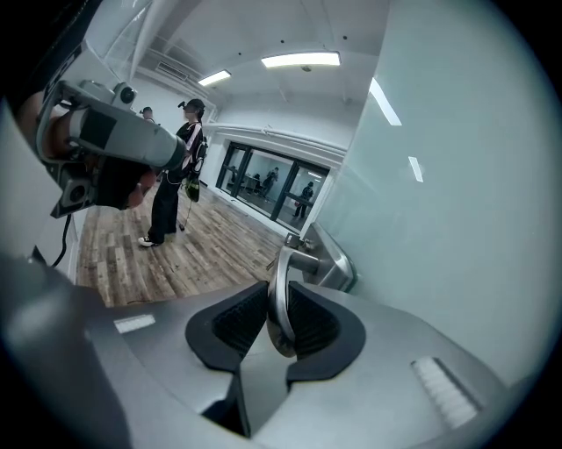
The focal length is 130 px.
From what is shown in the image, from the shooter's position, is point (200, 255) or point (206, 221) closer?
point (200, 255)

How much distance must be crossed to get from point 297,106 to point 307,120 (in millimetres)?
487

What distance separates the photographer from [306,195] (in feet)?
8.993

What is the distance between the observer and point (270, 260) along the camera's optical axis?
176.7cm

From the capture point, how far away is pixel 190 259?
3.897 ft

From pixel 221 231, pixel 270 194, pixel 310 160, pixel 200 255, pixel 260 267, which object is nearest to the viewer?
pixel 200 255

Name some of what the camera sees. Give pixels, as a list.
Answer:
- pale label [133,322]

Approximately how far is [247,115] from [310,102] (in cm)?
161.6

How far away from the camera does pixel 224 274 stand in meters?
1.220

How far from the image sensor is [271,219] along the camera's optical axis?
301.1cm

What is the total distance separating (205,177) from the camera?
3476 mm

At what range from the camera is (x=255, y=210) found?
3035 millimetres

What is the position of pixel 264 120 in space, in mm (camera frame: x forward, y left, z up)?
(2593, 408, 2290)

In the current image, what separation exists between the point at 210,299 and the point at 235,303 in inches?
0.65

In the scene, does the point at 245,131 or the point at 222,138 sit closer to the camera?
the point at 245,131

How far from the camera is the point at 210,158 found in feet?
11.087

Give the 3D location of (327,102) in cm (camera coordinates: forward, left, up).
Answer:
(201.5, -87.8, 233.6)

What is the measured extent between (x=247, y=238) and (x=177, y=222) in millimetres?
1068
